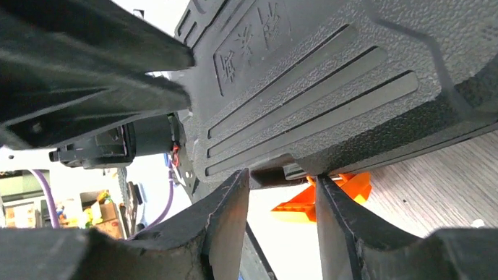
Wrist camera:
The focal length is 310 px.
fingertips → the orange latch	2.0 cm
